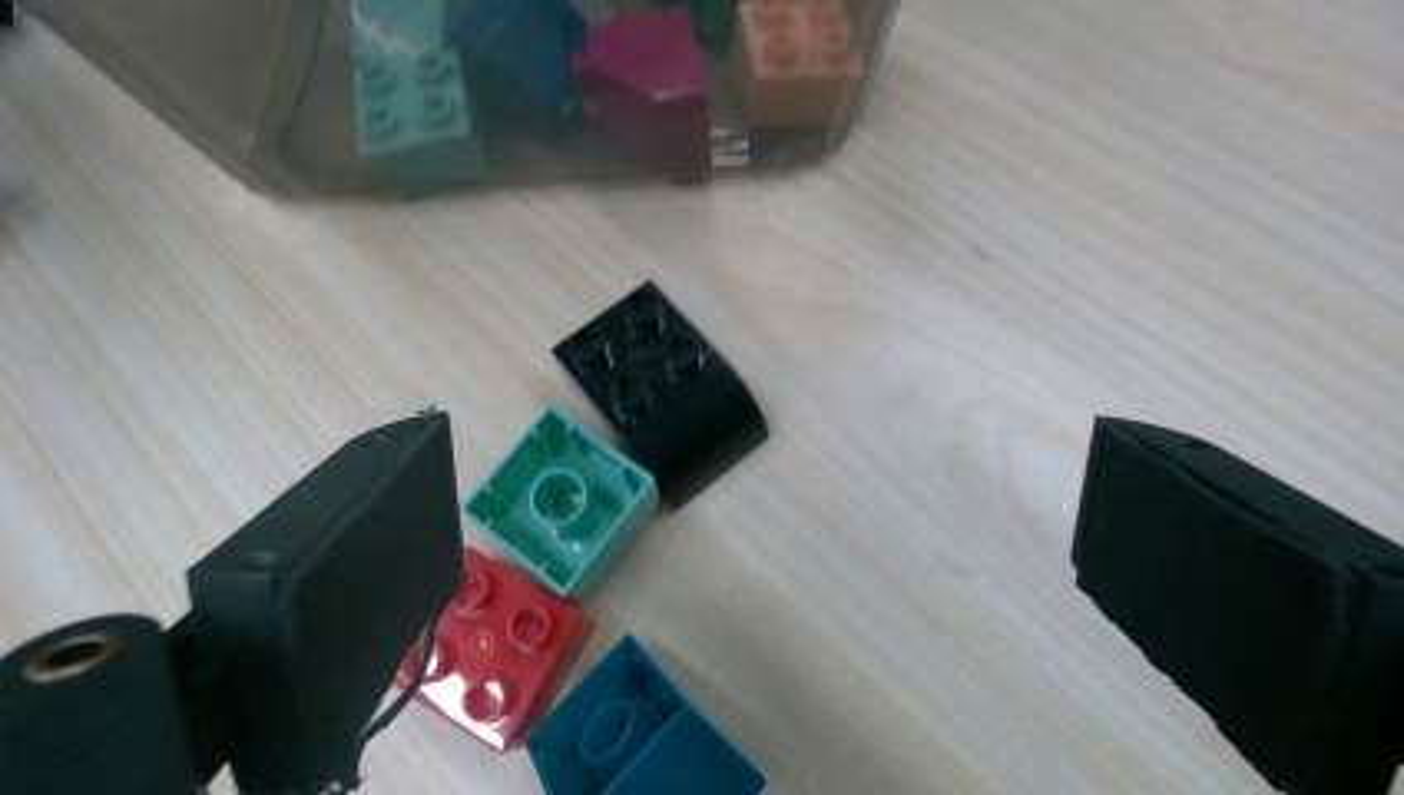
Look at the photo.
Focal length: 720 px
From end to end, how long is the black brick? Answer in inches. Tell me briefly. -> 2.0 inches, roughly.
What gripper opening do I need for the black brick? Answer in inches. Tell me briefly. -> Around 1.2 inches across.
